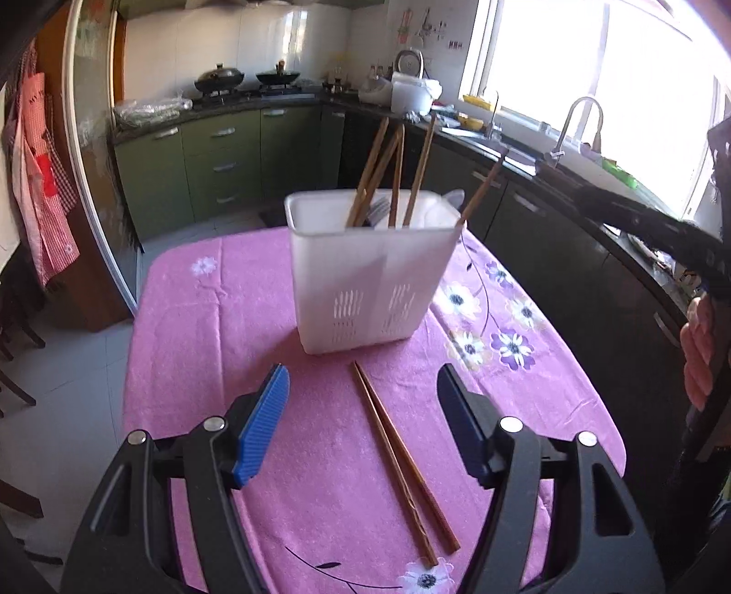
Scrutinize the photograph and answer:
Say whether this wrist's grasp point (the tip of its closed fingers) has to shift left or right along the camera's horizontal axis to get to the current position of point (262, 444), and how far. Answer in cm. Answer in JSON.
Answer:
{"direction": "left", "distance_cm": 3.4}

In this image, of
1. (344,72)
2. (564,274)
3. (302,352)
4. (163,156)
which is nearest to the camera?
(302,352)

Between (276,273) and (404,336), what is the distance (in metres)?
0.195

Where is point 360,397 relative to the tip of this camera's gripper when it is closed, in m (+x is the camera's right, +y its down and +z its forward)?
(-0.002, 0.064, 0.143)

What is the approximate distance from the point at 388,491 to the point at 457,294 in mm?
288

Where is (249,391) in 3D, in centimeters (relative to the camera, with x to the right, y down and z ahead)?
(-11.4, 9.3, 25.8)

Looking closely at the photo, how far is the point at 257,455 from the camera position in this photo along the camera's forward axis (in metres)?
0.076

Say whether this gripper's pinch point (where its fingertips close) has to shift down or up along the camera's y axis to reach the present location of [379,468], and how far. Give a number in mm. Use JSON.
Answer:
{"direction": "down", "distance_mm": 119}

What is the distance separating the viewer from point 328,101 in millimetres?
1386

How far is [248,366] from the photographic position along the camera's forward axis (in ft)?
0.911

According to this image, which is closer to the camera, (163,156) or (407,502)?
(407,502)

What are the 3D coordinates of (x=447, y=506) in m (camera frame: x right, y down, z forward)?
(0.079, 0.191, 0.199)

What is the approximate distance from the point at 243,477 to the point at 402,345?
0.900 feet

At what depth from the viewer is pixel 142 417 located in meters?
0.208

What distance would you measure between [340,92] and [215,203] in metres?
1.152

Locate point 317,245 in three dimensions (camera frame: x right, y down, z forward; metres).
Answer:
(-0.031, -0.037, 0.188)

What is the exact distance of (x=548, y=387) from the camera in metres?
0.299

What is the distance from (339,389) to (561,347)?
0.339 m

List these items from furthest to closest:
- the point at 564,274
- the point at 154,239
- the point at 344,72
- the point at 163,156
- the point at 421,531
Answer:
the point at 344,72 > the point at 154,239 > the point at 163,156 > the point at 564,274 > the point at 421,531

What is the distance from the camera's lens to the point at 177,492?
16.8 cm

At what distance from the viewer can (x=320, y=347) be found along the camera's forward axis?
11.39 inches

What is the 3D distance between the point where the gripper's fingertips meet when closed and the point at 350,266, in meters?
0.102

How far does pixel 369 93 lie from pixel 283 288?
1432 millimetres

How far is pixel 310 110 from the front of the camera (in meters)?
1.439

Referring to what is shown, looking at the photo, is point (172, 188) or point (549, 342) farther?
point (172, 188)

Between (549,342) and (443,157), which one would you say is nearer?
(549,342)

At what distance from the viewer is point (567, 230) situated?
2.193ft
